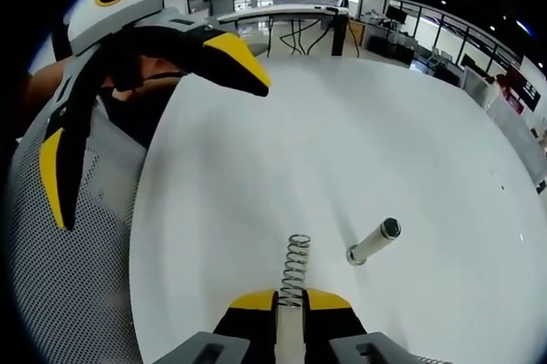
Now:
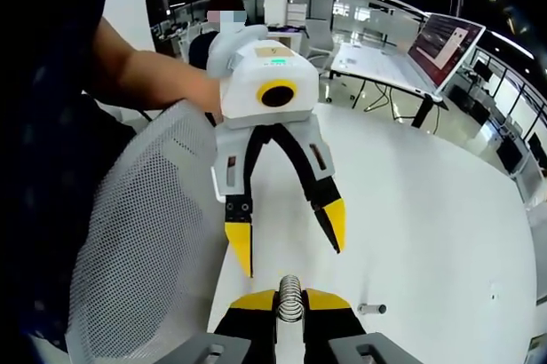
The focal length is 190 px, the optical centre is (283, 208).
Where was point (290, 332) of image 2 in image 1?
hidden
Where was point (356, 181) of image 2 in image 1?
[277, 105]
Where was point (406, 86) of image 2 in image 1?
[302, 7]
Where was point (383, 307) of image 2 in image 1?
[395, 226]
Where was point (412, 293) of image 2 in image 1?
[419, 207]
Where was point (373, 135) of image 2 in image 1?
[287, 69]
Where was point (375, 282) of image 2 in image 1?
[357, 209]
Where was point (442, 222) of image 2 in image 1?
[407, 120]
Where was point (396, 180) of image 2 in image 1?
[329, 94]
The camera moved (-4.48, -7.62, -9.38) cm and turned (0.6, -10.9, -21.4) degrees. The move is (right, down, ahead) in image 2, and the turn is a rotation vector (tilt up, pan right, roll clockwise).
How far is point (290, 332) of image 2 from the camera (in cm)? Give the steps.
Same point in image 1: hidden, so can't triangulate
Estimated depth ≈ 20.6 cm
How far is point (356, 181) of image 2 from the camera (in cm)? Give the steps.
Same point in image 1: (277, 105)
Lens distortion: too large to triangulate
Estimated depth ≈ 32.3 cm
